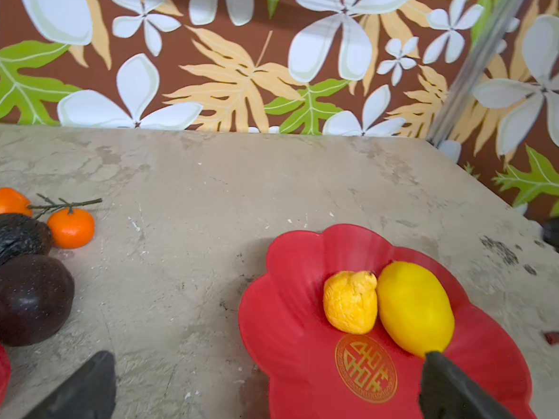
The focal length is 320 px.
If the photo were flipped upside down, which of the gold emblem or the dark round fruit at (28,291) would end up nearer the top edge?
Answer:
The gold emblem.
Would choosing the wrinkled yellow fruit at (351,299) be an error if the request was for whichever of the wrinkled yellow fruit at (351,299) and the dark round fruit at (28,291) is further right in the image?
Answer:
No.
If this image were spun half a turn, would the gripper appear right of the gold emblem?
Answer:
Yes.
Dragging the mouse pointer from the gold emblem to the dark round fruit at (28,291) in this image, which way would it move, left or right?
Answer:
Left.
